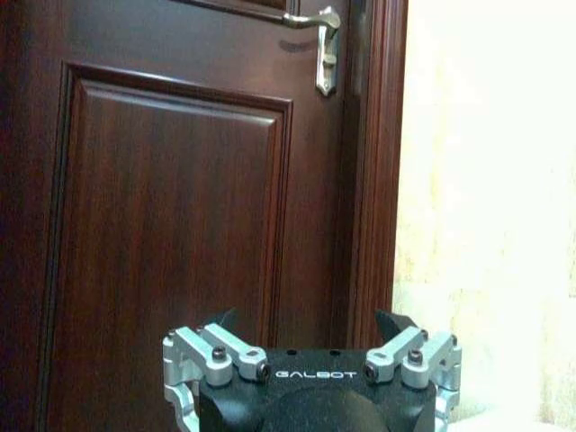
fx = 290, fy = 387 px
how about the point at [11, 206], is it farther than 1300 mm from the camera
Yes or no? no
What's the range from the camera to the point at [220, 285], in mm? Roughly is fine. 602 mm
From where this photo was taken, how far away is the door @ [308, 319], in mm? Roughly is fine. 628 mm
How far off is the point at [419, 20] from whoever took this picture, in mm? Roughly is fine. 579 mm
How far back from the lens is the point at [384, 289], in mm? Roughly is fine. 529 mm
